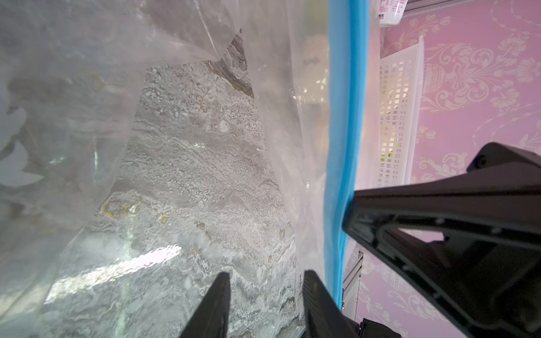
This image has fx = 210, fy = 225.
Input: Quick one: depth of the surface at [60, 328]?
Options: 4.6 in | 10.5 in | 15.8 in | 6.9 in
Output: 4.6 in
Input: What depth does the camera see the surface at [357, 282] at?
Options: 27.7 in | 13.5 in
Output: 27.7 in
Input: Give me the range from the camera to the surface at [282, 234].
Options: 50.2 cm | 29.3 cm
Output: 29.3 cm
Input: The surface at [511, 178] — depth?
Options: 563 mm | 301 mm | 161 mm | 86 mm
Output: 86 mm
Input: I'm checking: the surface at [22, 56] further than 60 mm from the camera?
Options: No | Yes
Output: Yes
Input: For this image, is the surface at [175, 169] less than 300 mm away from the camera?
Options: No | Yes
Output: Yes
